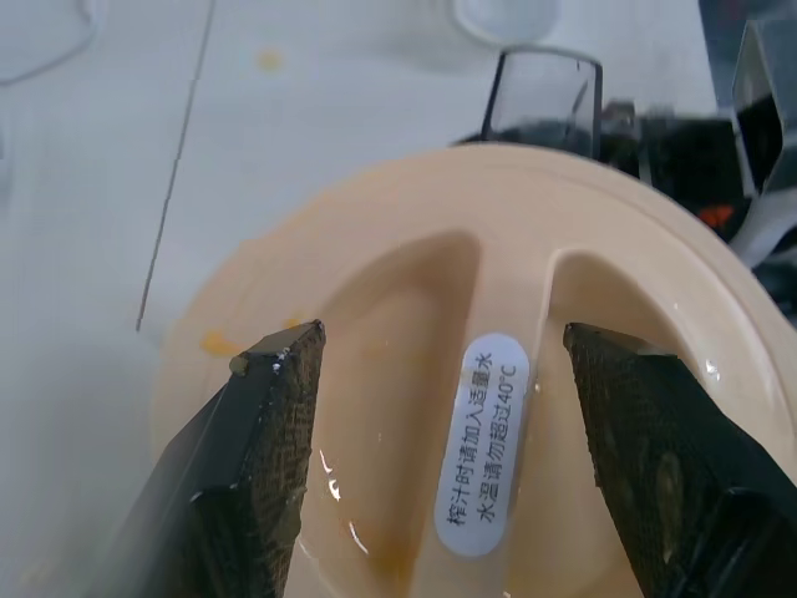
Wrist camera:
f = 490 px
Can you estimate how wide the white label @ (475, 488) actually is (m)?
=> roughly 0.012 m
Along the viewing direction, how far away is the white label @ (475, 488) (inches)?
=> roughly 3.5 in
